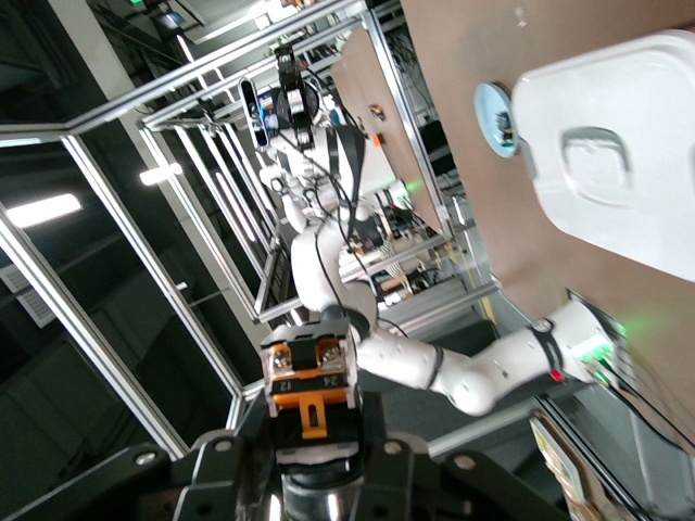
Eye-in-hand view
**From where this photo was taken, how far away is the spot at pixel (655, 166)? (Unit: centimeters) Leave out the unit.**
40

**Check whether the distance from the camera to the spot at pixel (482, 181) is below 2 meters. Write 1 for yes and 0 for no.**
1

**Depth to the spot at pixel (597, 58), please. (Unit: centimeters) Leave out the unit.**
41

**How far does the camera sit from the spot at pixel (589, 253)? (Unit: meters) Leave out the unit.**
0.90

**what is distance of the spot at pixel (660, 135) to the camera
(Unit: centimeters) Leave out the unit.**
37

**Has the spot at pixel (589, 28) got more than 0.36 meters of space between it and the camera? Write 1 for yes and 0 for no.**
1

